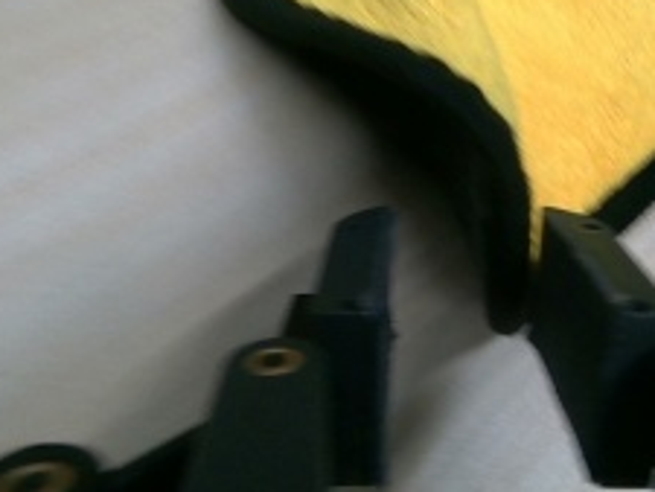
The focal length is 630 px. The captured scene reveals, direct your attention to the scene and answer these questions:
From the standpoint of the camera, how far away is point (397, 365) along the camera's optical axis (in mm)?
128

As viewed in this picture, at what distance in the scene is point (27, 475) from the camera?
0.061 meters

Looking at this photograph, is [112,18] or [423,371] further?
[112,18]

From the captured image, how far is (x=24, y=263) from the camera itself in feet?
0.420

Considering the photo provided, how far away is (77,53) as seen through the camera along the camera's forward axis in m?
0.147

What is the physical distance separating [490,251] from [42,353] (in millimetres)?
82

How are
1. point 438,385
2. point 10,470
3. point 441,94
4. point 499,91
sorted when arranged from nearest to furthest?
point 10,470 → point 441,94 → point 438,385 → point 499,91

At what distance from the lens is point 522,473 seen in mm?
123

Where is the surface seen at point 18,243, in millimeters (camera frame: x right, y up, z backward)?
(-58, 1, -129)

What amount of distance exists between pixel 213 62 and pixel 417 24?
5.0cm

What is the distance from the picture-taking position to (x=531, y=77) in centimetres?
16.1

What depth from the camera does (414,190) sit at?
14.4cm

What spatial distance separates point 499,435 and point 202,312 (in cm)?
6.4

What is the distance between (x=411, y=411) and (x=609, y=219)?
0.068 meters

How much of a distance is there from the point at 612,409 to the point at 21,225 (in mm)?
112

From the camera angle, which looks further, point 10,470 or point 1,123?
point 1,123

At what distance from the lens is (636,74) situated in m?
0.166

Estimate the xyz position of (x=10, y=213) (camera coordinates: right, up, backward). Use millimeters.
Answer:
(-61, 6, -131)

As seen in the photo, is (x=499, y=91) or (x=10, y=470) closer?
(x=10, y=470)

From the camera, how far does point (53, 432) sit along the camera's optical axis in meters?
0.117

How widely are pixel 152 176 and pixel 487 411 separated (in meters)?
0.085

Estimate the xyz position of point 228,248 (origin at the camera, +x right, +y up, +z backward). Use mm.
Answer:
(-20, 0, -134)

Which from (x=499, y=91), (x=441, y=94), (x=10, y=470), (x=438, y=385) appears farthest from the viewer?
(x=499, y=91)
